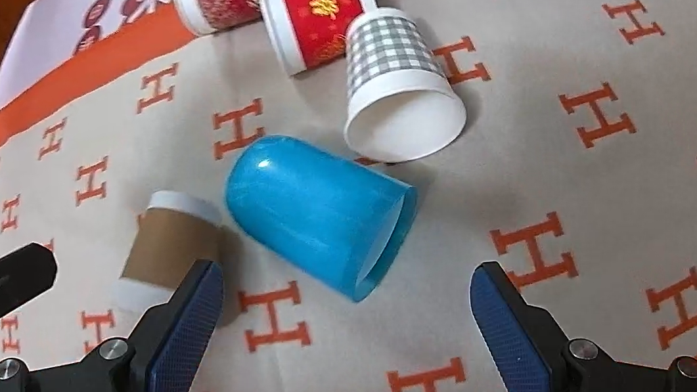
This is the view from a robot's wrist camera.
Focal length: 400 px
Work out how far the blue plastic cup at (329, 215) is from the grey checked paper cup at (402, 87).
~7.9 cm
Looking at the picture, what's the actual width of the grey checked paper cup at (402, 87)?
~6.1 cm
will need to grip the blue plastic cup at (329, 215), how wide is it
~6.6 cm
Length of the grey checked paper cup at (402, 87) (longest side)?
~10.1 cm
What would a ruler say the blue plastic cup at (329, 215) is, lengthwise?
~11.7 cm
